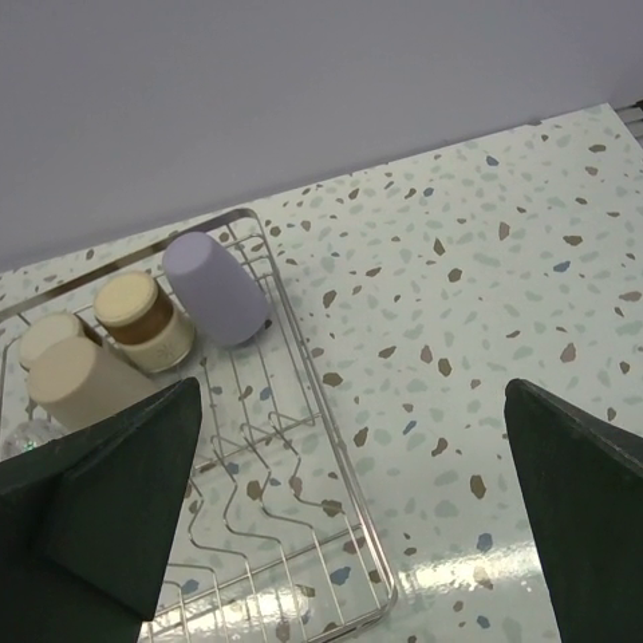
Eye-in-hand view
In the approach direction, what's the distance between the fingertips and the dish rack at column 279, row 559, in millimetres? 54 millimetres
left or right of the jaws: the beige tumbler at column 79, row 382 left
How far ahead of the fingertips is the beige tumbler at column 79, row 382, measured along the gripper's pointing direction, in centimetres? 14.2 centimetres
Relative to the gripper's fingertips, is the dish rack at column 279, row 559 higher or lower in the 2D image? lower
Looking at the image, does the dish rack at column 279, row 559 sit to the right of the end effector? no
